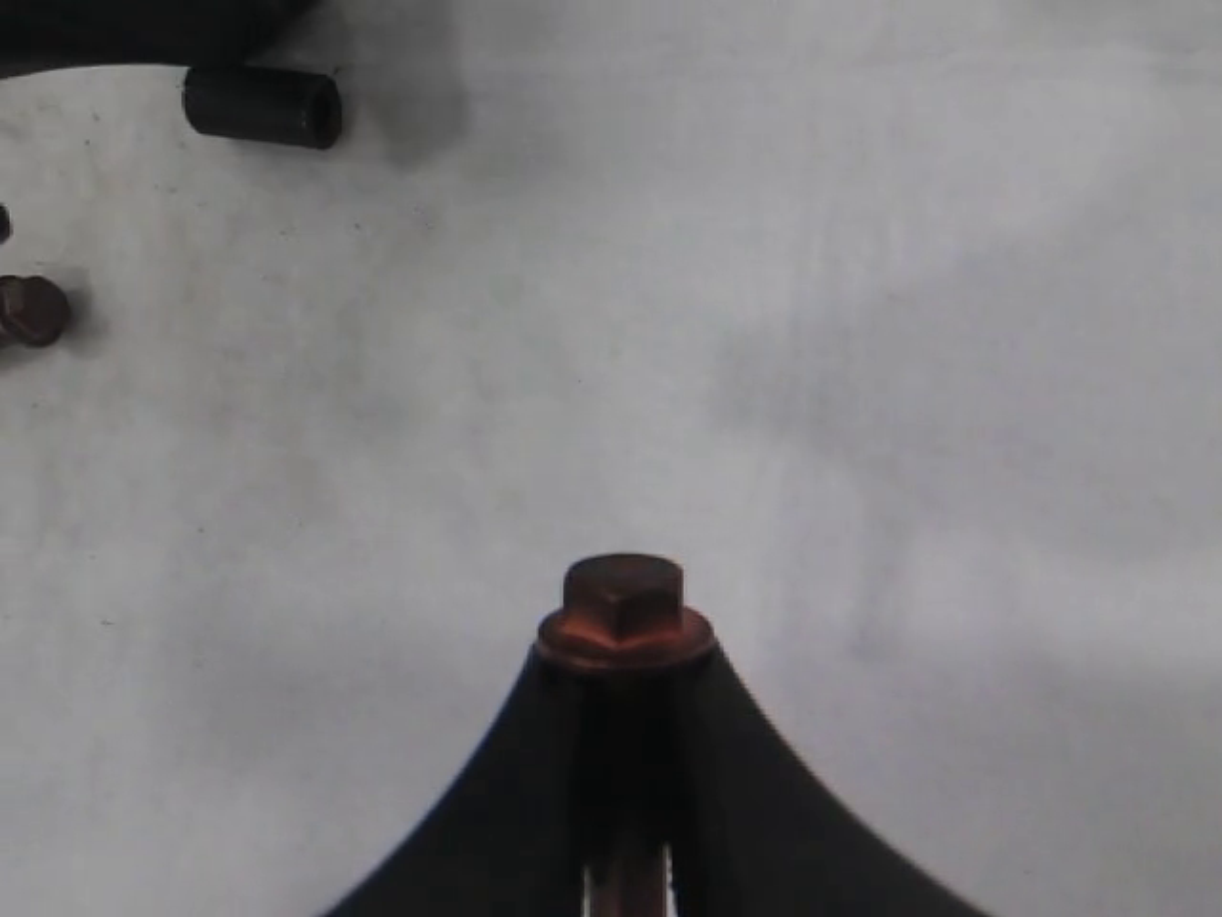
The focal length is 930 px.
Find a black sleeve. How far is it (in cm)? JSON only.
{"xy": [264, 102], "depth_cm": 22.3}
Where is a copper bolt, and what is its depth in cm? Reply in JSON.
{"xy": [623, 608], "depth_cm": 9.7}
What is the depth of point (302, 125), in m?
0.222
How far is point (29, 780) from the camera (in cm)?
25.2
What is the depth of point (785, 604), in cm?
20.9
